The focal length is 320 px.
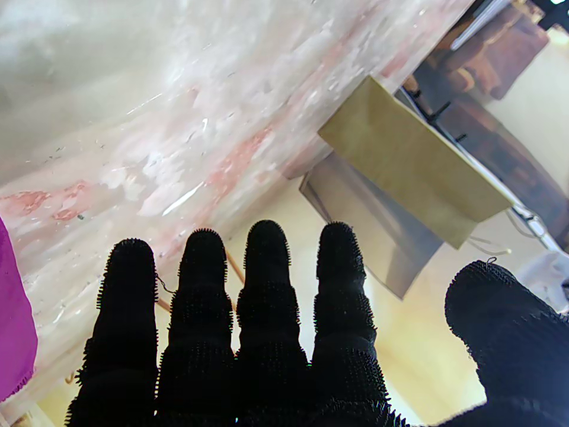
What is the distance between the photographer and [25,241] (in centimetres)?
14.9

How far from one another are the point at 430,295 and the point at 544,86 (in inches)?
66.24

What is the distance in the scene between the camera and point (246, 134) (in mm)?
272

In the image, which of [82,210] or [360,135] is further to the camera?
[360,135]

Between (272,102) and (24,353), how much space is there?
246mm

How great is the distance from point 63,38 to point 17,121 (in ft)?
0.102

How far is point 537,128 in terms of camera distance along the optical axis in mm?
1618

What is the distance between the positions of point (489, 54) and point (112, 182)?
2.107 metres

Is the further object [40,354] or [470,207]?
[470,207]

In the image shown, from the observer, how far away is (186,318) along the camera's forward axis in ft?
0.306

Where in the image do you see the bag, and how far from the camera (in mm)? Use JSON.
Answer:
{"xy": [414, 161], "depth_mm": 478}

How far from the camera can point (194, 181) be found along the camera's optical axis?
26.4 cm

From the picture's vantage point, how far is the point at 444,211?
48.5cm

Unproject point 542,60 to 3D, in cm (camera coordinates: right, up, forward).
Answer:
(146.9, 87.0, 188.8)

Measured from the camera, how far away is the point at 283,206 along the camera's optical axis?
29.48 inches

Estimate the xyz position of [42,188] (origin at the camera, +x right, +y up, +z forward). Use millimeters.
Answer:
(-102, 11, 132)

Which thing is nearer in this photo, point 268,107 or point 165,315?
point 268,107

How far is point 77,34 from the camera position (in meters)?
0.095
